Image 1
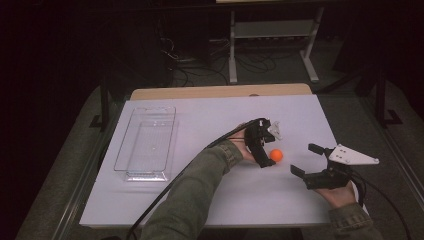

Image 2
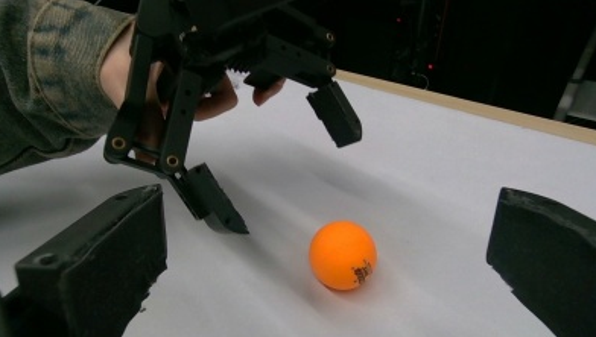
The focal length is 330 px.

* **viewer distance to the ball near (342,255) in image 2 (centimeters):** 18
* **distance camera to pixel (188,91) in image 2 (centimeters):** 16
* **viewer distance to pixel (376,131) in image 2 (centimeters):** 38
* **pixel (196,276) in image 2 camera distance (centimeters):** 21
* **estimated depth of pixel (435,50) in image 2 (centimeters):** 163
